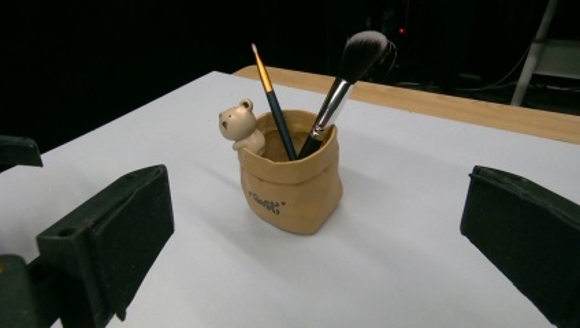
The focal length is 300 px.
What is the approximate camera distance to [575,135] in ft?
1.020

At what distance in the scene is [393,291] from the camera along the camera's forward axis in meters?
0.193

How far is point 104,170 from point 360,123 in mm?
320

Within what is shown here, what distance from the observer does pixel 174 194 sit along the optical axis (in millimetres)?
309

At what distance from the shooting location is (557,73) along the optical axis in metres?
1.231

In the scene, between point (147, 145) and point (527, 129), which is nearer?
point (527, 129)

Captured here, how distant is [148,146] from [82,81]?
570 mm

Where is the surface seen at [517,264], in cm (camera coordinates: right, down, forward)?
(5.5, 2.4, 7.2)

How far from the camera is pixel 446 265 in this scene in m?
0.201

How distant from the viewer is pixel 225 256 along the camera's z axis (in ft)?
0.777

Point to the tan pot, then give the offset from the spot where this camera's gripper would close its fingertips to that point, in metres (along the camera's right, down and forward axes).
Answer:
[293, 185], offset (-0.006, 0.008, 0.093)

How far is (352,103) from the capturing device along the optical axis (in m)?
0.404

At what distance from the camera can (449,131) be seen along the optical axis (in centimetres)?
31.7

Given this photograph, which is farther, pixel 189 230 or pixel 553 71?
pixel 553 71

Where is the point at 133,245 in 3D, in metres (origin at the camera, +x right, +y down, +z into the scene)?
(-0.036, 0.019, 0.069)

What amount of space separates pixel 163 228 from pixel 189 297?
0.158 m

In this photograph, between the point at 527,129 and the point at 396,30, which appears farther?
the point at 396,30

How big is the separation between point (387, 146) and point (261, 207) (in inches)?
6.19
